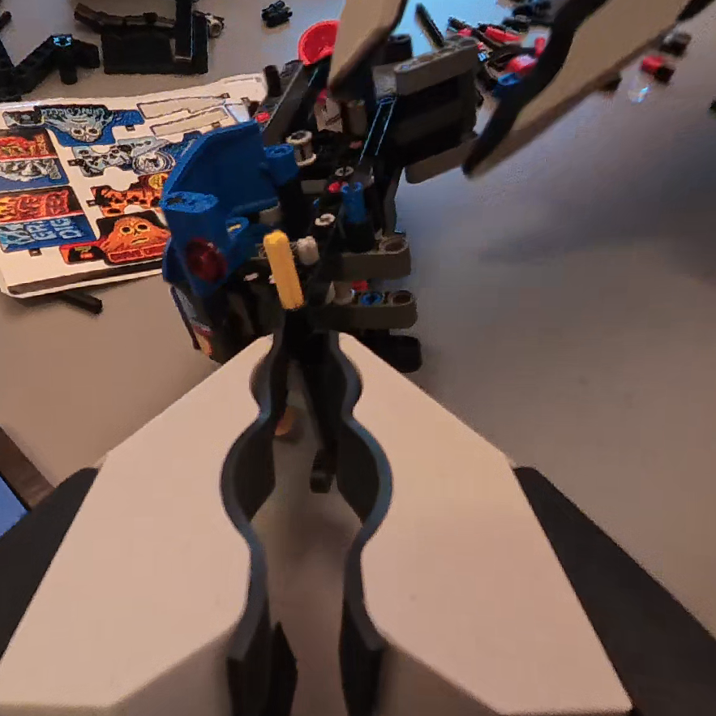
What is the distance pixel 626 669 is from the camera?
67 mm

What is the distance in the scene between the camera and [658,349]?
25.4 cm

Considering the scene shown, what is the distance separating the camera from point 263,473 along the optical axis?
0.103 metres

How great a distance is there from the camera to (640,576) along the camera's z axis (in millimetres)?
79

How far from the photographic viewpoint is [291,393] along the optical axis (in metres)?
0.208

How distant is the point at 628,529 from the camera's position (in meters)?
0.201

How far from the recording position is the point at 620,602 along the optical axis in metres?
0.075

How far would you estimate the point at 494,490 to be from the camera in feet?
0.298

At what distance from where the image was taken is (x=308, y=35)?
309 mm
